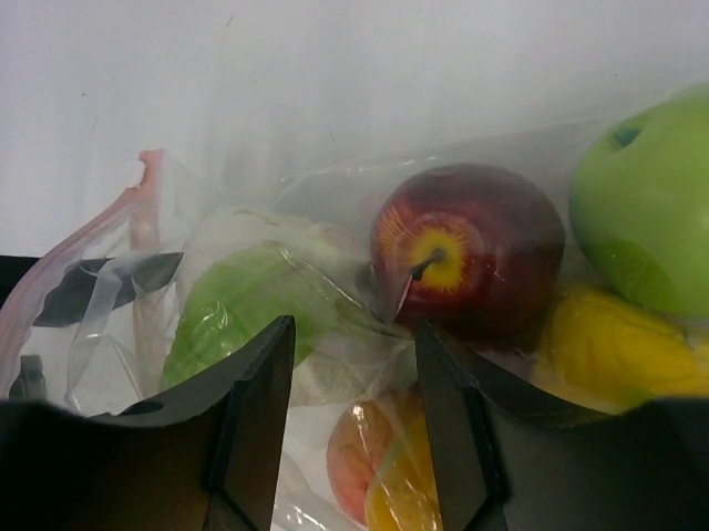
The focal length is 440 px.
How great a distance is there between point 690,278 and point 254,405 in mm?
137

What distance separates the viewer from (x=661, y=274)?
0.464ft

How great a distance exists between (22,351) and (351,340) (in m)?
0.148

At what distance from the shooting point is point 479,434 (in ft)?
0.241

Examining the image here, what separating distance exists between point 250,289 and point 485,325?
8.7 cm

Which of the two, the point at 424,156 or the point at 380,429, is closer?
the point at 380,429

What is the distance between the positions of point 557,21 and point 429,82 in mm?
68

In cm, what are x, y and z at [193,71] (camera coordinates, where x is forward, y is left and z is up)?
(31.0, 12.0, 14.4)

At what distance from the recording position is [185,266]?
176mm

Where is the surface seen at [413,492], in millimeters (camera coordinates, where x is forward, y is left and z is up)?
(154, -20, -80)

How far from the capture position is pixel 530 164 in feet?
0.712

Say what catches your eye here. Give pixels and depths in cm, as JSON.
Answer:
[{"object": "peach", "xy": [373, 464], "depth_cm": 16.5}, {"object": "red apple", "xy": [476, 249], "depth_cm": 14.7}]

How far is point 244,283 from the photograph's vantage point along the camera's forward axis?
16.3 cm

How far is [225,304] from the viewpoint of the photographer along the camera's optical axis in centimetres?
16.0

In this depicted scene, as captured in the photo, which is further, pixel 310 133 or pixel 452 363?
pixel 310 133

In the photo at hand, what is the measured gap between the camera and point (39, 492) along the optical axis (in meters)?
0.036

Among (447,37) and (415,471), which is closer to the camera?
(415,471)

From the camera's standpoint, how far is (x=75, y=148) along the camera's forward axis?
36.8 centimetres
